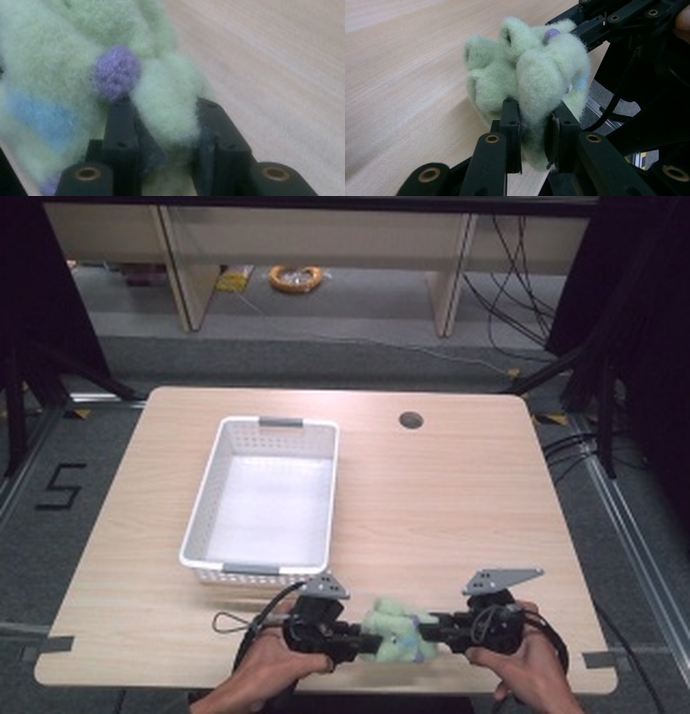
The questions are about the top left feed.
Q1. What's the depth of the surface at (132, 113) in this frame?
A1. 8.3cm

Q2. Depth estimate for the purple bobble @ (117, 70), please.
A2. 8.5cm

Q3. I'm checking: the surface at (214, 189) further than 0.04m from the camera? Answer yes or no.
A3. yes

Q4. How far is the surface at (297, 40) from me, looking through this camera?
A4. 16.9cm

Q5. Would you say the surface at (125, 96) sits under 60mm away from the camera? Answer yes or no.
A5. no

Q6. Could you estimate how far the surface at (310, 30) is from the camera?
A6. 16.9cm

